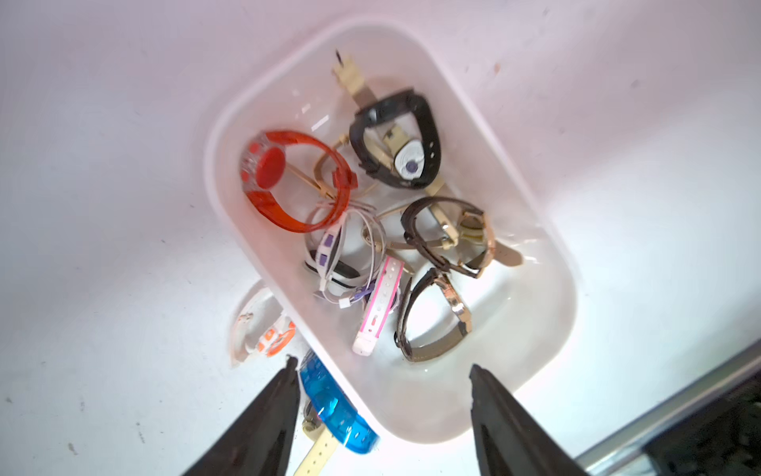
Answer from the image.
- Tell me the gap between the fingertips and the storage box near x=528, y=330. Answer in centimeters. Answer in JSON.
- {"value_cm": 15.5}
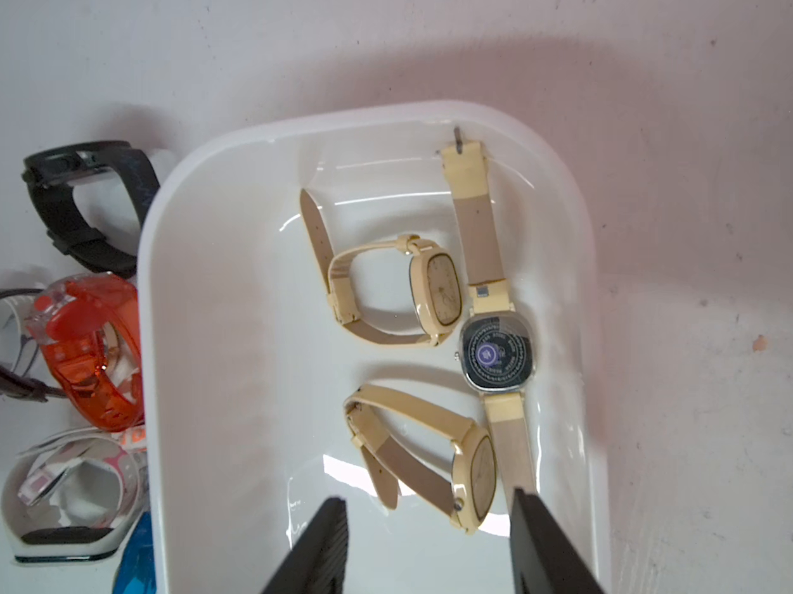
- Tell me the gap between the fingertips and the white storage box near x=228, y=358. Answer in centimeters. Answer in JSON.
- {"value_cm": 14.5}
